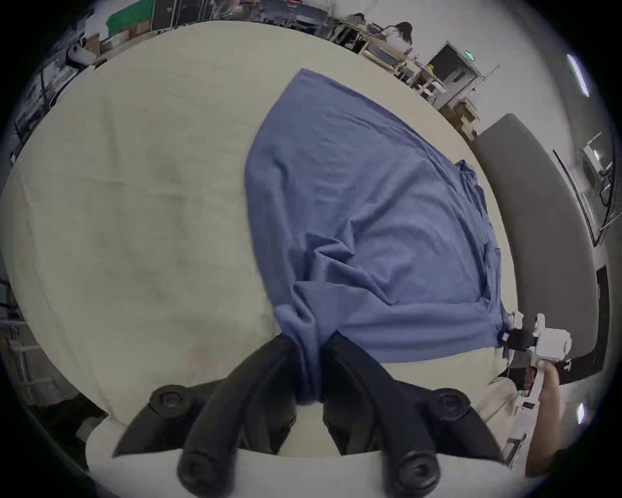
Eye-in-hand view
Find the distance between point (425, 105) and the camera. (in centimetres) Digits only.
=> 68.9
